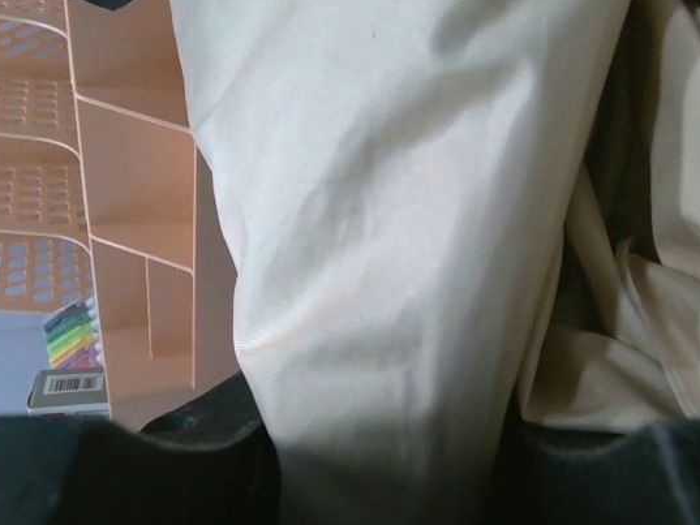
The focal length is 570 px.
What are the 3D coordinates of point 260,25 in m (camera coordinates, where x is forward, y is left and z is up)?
(0.073, 0.011, 0.031)

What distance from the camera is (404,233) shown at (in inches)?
2.50

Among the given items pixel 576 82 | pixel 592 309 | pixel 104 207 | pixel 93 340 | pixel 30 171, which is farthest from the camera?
pixel 30 171

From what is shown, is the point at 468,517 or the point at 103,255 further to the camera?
the point at 103,255

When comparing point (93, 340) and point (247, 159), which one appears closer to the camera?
point (247, 159)

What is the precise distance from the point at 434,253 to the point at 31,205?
0.52m

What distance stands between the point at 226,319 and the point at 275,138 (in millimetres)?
272

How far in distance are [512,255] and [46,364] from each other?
659mm

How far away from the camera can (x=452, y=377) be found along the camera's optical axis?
64mm

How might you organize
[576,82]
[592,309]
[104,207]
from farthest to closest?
[104,207], [592,309], [576,82]

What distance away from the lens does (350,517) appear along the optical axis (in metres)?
0.07

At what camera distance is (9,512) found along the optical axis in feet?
0.11

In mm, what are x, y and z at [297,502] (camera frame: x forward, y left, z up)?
(75, 7, -31)

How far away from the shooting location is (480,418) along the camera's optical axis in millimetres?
67

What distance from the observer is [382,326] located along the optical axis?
6.5 centimetres

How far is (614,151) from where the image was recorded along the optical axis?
84 millimetres

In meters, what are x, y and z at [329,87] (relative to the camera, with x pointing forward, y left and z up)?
(0.065, 0.002, 0.020)

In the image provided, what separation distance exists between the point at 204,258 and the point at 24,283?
0.987ft

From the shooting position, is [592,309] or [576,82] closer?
[576,82]

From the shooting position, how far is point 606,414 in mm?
70

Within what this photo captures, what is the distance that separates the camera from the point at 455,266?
61 millimetres
